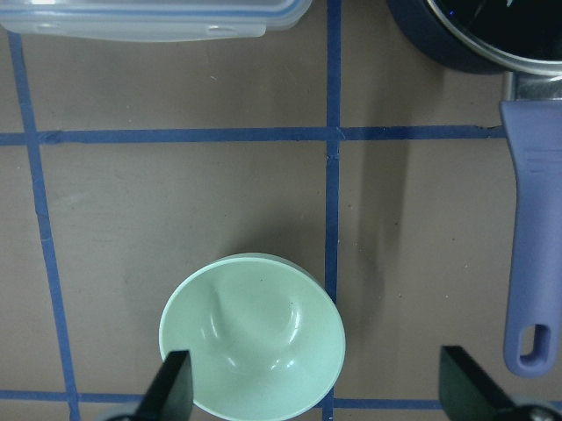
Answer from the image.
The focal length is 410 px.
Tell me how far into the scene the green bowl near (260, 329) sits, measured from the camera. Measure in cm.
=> 34.4
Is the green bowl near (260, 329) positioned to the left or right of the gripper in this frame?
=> left
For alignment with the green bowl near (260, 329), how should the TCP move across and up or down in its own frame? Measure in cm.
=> 3.2 to the left, 5.9 down
